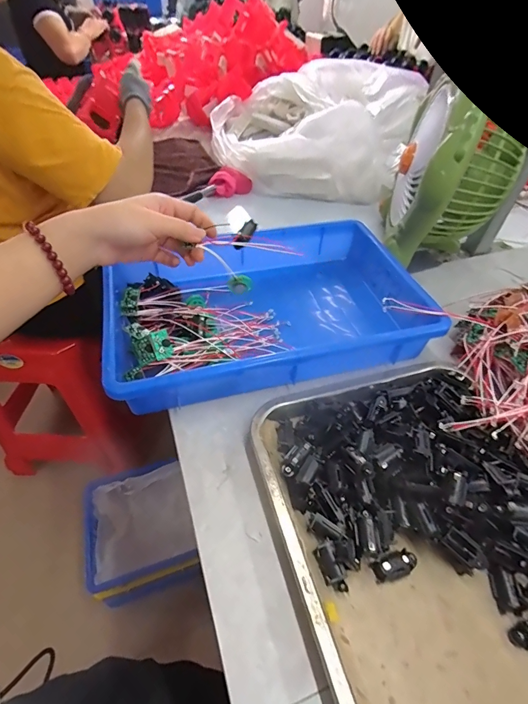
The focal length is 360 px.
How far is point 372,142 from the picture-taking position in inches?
26.77

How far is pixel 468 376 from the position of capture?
382mm

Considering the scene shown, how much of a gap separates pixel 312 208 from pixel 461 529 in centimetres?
63.4

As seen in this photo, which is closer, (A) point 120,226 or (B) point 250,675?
(B) point 250,675

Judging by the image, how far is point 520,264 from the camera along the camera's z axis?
24.08 inches

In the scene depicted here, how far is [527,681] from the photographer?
0.242m

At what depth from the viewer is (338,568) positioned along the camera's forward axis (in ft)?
0.901

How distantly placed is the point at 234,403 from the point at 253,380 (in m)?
0.033

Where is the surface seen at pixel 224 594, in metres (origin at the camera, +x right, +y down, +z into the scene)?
(-0.030, 0.183, 0.274)

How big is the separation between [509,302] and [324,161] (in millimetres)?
440

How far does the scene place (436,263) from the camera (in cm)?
60.5

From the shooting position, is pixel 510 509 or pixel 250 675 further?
pixel 510 509

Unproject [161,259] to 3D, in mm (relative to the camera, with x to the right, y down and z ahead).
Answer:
(-112, -102, 398)

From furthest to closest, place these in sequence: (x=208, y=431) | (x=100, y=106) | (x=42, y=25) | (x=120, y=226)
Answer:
(x=42, y=25), (x=100, y=106), (x=208, y=431), (x=120, y=226)

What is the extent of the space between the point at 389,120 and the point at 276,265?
52.3 centimetres

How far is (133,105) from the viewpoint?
654mm

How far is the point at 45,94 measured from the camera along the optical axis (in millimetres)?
514

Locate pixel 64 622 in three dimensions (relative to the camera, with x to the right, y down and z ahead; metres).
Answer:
(-0.517, 0.701, 0.940)

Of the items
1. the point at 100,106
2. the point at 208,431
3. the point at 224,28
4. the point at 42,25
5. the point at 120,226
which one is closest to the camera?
the point at 120,226

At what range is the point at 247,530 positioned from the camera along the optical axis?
11.99 inches

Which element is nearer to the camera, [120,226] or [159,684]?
[120,226]

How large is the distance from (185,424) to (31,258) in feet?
0.665

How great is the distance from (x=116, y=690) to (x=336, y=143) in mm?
851
